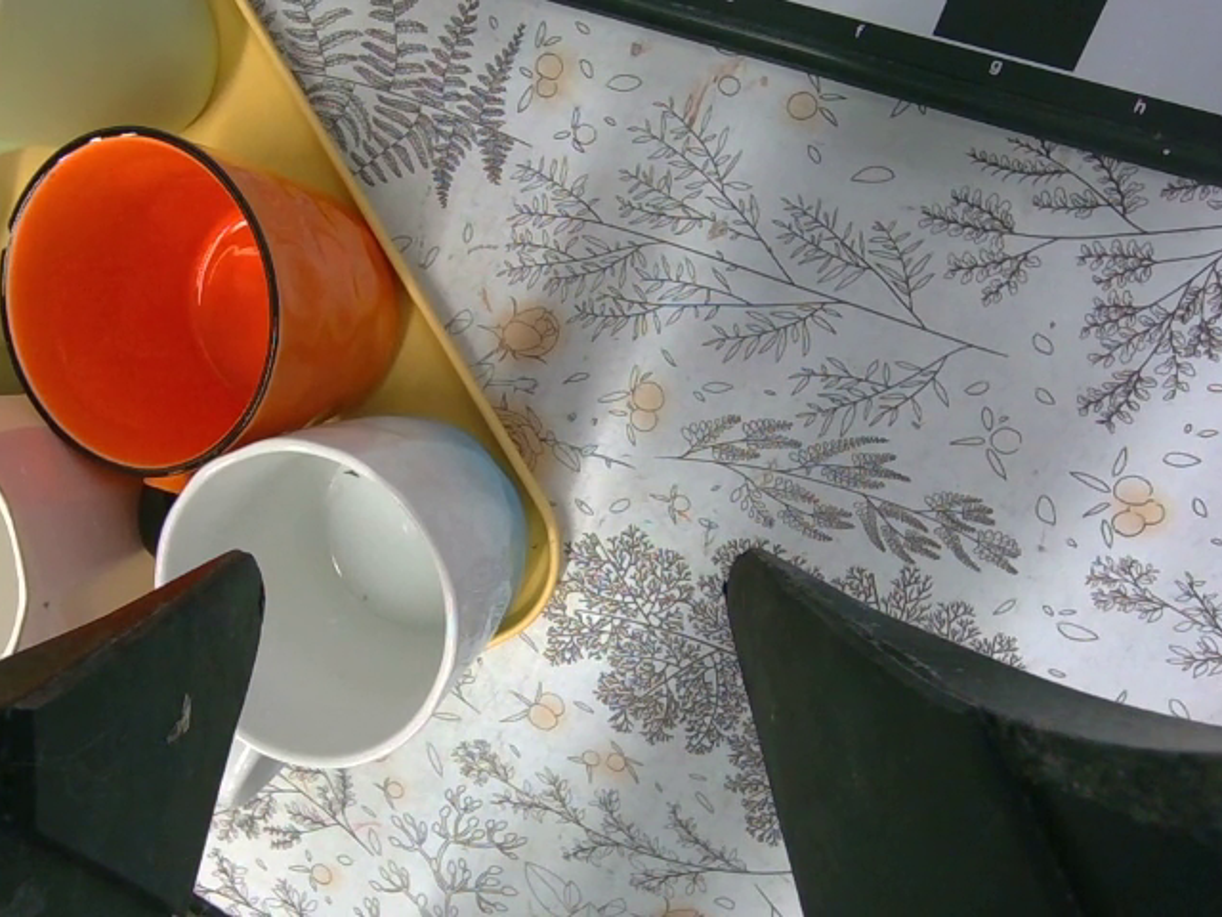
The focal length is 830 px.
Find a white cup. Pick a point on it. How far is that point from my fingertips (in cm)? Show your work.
Where the fingertips would meet: at (494, 569), depth ~ 14.9 cm
White cup: at (352, 545), depth ~ 29.7 cm
Forward = object depth - fingertip depth = 29.7 - 14.9 = 14.8 cm
Right of the fingertips ~ -5.2 cm
Down from the fingertips ~ 1.0 cm
Total distance = sqrt(forward**2 + right**2 + down**2) = sqrt(14.8**2 + (-5.2)**2 + 1.0**2) = 15.7 cm
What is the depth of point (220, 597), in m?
0.127
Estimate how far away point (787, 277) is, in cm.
25.2
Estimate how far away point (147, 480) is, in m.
0.237
